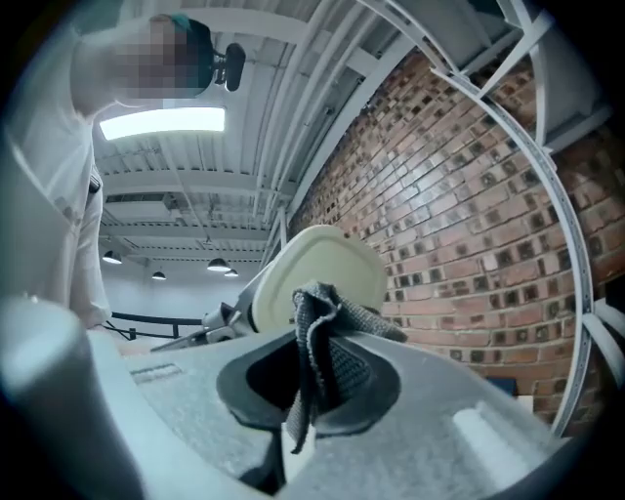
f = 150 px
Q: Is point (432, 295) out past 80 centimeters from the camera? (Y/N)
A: N
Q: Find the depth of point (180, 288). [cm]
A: 349.0 centimeters
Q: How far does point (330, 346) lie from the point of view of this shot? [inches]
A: 3.3 inches
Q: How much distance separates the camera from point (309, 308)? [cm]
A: 9.5 centimeters
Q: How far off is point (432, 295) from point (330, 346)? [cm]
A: 58.5 centimeters
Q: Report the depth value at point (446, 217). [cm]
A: 41.5 centimeters
